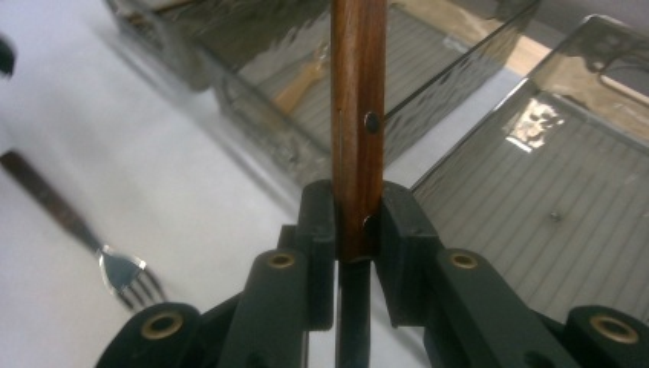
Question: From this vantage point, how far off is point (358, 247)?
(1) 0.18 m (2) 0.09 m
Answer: 2

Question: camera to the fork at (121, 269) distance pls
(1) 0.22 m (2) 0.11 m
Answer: 1

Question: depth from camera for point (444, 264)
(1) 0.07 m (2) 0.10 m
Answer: 1

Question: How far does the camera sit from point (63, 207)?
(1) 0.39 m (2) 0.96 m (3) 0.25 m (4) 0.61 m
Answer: 3

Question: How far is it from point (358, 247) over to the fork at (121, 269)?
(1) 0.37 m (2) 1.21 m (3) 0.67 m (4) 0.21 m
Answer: 4

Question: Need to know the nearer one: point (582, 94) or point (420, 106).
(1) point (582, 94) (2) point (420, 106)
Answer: 2

